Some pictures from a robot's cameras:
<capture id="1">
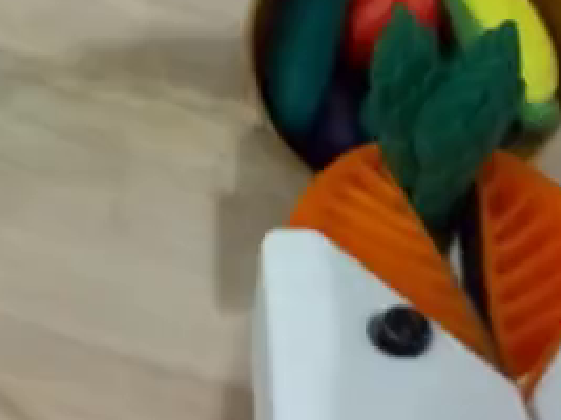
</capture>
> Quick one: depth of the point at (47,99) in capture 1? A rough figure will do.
41 centimeters.
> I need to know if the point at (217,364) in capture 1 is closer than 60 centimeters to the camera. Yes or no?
Yes.
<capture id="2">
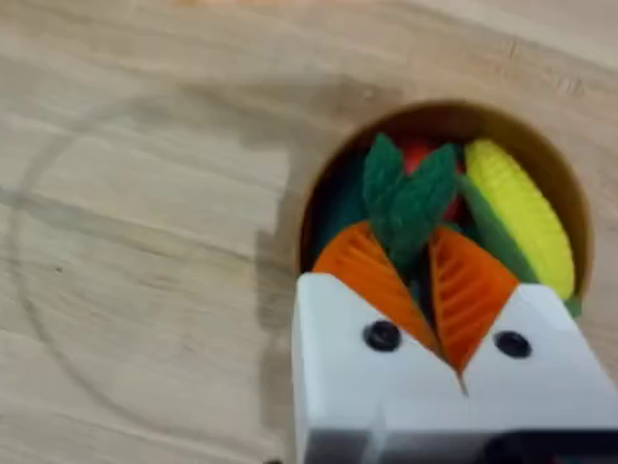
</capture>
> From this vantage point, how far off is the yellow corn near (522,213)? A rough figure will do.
23 centimeters.
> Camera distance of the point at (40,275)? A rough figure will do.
29 centimeters.
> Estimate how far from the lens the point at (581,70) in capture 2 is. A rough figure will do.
32 centimeters.
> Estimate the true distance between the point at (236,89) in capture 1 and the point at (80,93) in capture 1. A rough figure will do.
9 centimeters.
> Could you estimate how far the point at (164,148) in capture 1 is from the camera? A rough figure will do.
41 centimeters.
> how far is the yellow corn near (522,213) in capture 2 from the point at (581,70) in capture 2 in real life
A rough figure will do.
16 centimeters.
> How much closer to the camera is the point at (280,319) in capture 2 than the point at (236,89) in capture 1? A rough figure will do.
11 centimeters.
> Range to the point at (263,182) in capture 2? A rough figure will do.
30 centimeters.
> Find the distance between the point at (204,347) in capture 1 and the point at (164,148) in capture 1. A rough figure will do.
11 centimeters.
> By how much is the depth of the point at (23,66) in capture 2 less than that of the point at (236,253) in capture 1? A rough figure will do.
13 centimeters.
